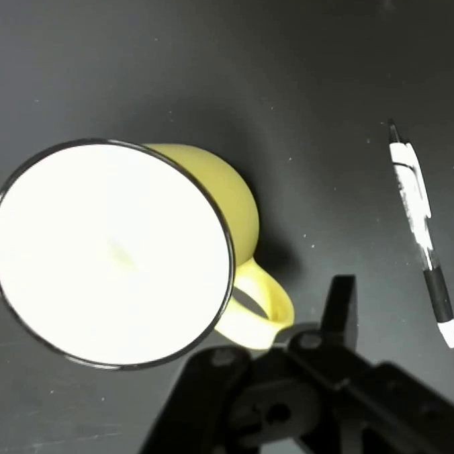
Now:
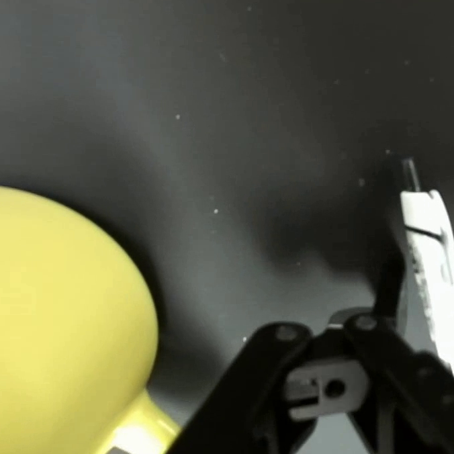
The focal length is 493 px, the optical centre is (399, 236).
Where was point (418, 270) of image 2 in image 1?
[401, 188]
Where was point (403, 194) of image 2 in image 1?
[391, 145]
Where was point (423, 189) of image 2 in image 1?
[401, 141]
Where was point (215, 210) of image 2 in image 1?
[290, 158]
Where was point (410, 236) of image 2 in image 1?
[395, 167]
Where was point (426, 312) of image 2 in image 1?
[407, 214]
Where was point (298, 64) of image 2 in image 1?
[331, 78]
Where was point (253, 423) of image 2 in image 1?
on the gripper
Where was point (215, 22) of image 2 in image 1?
[290, 59]
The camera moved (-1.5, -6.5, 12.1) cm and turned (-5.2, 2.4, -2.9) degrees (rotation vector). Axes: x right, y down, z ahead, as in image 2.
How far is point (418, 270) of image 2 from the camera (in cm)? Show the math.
Same point in image 1: (401, 188)
Lens distortion: small
Without the rotation = (401, 188) rotated by (5.2, -2.4, 2.9) degrees = (384, 142)
Shift in y = 142 − 270 = -128 px
Pixels from centre = 142 − 236 = -94 px
Depth = (focal length × move down − pixels from centre × move ahead) ÷ shift = (493 × (-6.5) − (-94) × 12.1) ÷ (-128) = (-3204.5 − (-1137.4)) ÷ (-128) = -2067.1 ÷ (-128) = 16.1 cm
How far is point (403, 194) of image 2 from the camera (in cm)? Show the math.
Same point in image 1: (391, 145)
Lens distortion: small
Without the rotation = (391, 145) rotated by (5.2, -2.4, 2.9) degrees = (376, 97)
Shift in y = 97 − 194 = -97 px
Pixels from centre = 97 − 236 = -139 px
Depth = (focal length × move down − pixels from centre × move ahead) ÷ shift = (493 × (-6.5) − (-139) × 12.1) ÷ (-97) = (-3204.5 − (-1681.9)) ÷ (-97) = -1522.6 ÷ (-97) = 15.7 cm
